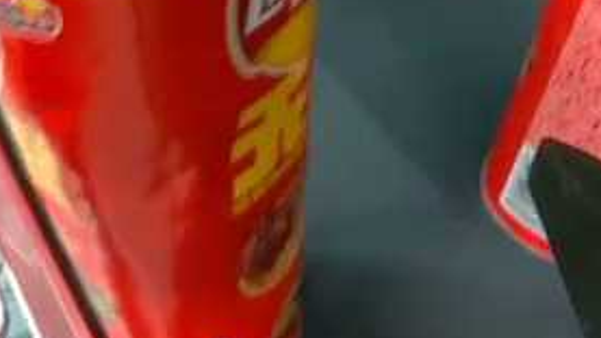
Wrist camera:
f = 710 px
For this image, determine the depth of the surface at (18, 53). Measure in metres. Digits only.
0.103

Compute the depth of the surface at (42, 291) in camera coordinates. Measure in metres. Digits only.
0.267

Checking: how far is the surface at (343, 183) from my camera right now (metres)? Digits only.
0.283

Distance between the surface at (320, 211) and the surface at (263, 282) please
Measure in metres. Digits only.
0.094

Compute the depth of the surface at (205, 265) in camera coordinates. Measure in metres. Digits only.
0.159

